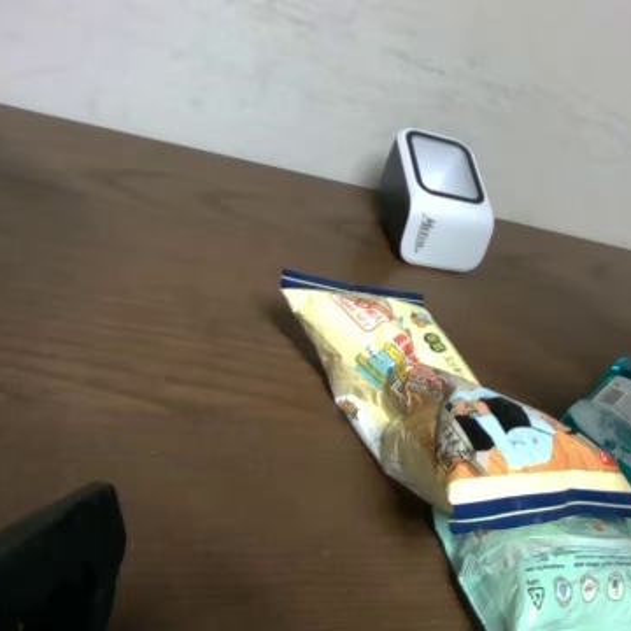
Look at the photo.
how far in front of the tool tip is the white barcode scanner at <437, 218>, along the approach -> 40.7 cm
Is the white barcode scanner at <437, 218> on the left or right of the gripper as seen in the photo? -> right
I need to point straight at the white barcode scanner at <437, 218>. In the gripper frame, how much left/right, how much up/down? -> right: 3.7 cm and down: 6.8 cm
